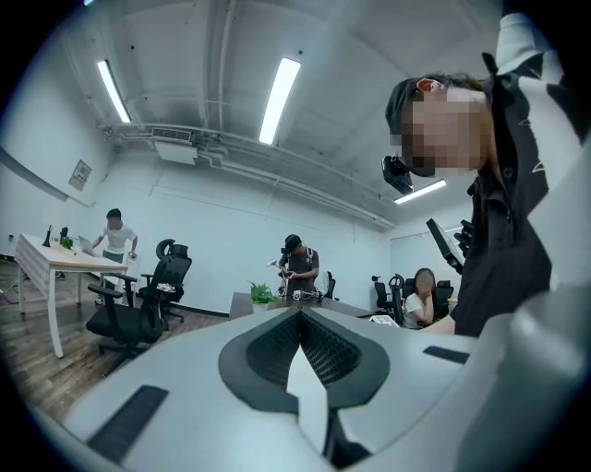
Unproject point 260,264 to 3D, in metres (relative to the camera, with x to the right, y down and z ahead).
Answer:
(-0.776, 0.535, 2.837)

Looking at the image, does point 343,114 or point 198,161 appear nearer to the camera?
point 343,114

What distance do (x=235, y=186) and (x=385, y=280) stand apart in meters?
5.05

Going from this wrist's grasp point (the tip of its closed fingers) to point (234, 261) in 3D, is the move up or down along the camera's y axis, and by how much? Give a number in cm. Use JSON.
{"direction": "down", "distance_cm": 40.6}

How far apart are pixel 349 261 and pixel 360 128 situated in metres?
3.21

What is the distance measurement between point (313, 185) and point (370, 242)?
8.273ft

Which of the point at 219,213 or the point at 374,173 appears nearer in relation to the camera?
the point at 219,213

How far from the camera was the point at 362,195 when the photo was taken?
4171 millimetres

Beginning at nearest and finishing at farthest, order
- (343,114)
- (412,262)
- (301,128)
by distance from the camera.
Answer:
(343,114) → (301,128) → (412,262)

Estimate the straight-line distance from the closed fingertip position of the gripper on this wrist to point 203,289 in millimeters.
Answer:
3020

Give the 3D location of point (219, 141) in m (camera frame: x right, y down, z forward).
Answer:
(-1.309, -1.623, 1.867)

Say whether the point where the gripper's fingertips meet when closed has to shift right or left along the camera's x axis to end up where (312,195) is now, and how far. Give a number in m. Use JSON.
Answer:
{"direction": "right", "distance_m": 0.328}

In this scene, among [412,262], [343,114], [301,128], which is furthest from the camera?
[412,262]

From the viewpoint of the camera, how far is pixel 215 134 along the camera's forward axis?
1.79m

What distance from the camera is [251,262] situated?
2.78m

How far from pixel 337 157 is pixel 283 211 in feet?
6.38

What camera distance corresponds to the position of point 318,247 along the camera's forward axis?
3.41 meters

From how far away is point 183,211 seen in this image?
2417 mm

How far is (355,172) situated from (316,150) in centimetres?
131.7

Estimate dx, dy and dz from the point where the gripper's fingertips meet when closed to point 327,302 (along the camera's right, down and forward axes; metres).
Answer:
(0.336, 0.704, 1.429)

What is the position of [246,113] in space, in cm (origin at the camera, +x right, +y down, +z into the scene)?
(-101.2, -244.3, 209.0)

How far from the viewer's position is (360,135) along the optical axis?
243.1cm

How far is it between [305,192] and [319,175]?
0.87 metres

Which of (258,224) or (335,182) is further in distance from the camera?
(335,182)

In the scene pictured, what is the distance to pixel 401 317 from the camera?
1.16 meters

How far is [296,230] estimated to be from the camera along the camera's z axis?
329.7cm

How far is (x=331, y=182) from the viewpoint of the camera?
12.285 feet
